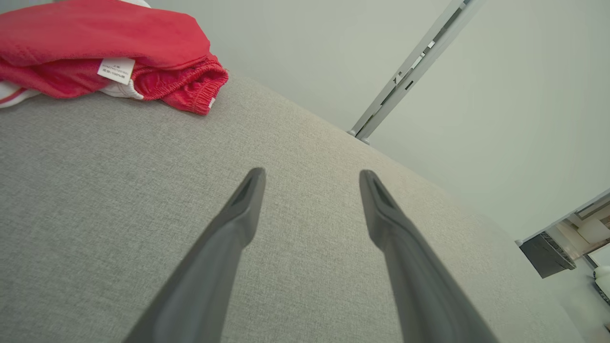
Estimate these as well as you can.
Q: Which is closest to the camera between pixel <66, 289> and the garment at <104, 47>?
A: The nearer one is pixel <66, 289>.
Q: Please identify which of pixel <281, 258> and pixel <118, 328> is nearest the camera.
A: Pixel <118, 328> is closer to the camera.
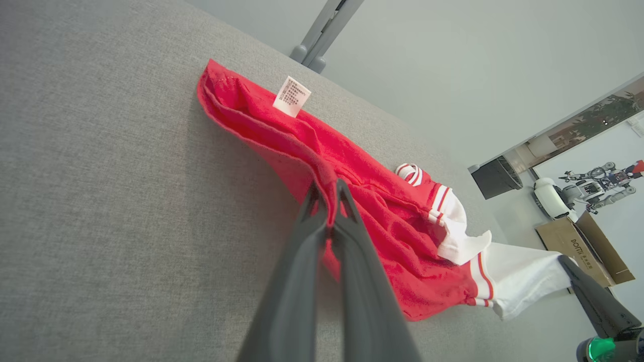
Q: Which is closest to the camera between the cardboard box at <584, 251> and pixel <257, 101>?
A: The nearer one is pixel <257, 101>.
Q: Please identify which of pixel <421, 20> and pixel <384, 127> is nearest the camera.
A: Pixel <384, 127> is closer to the camera.
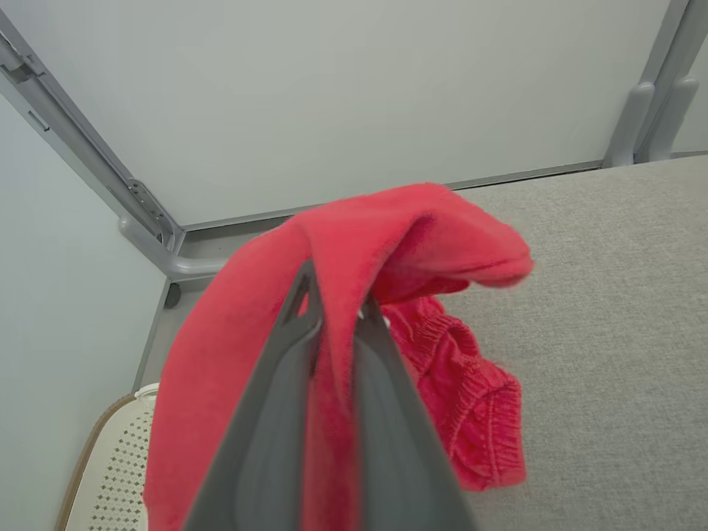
Q: Please identify which of pixel <683, 485> and pixel <653, 75> is nearest the camera.
A: Pixel <683, 485> is closer to the camera.
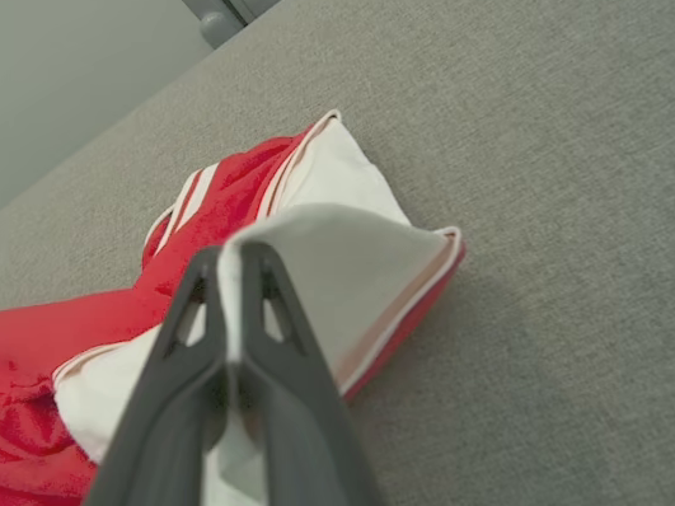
Q: Please identify which of the white sleeve at <340, 253> and pixel <389, 449> is nearest the camera.
A: The white sleeve at <340, 253> is closer to the camera.
